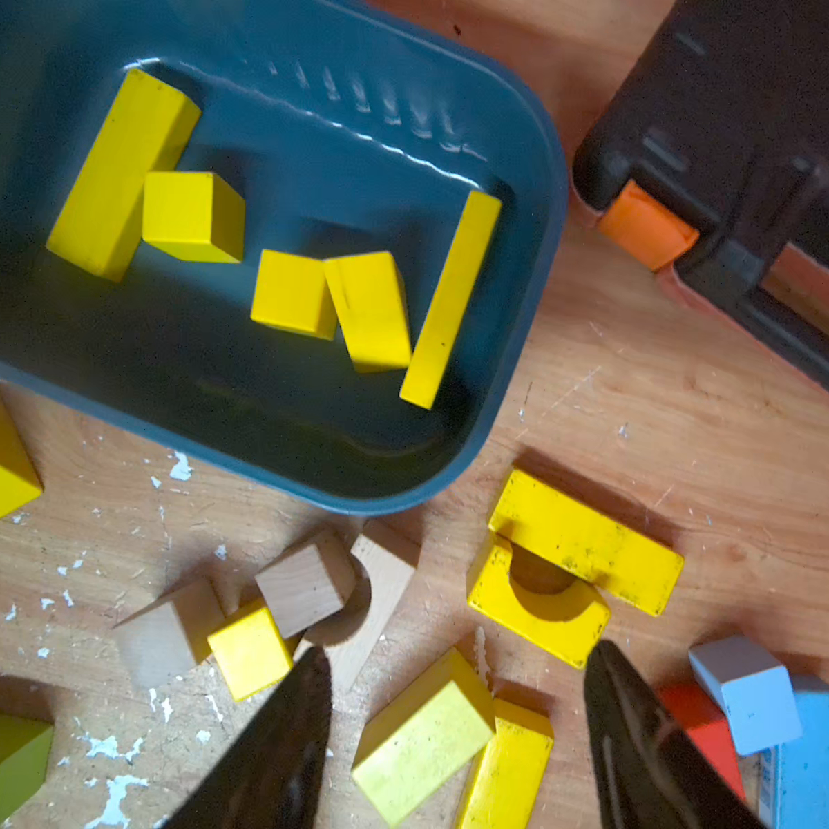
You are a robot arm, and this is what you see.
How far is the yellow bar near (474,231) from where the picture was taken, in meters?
It's about 0.20 meters away.
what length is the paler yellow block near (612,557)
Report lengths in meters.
About 0.09 meters.
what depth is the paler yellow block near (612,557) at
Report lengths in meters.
Around 0.22 meters.
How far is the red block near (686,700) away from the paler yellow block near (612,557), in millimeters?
About 73 millimeters, straight-line.
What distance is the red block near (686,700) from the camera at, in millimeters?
Somewhere near 219 millimeters.
